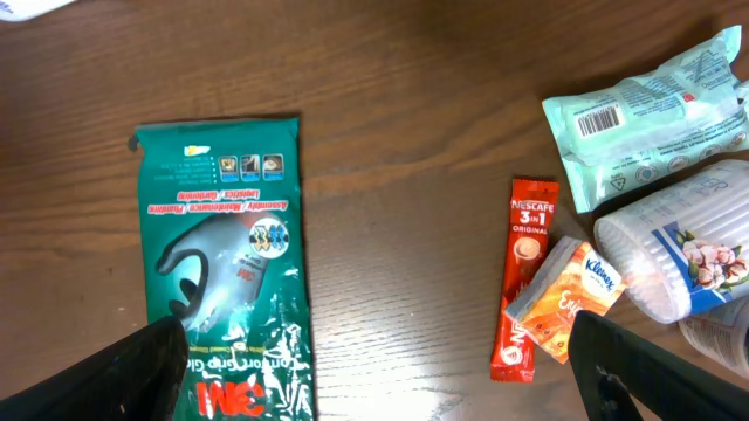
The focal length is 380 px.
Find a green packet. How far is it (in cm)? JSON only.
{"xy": [638, 129], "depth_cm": 25.3}
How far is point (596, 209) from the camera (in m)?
0.284
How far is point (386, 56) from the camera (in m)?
0.296
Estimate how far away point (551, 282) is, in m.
0.254
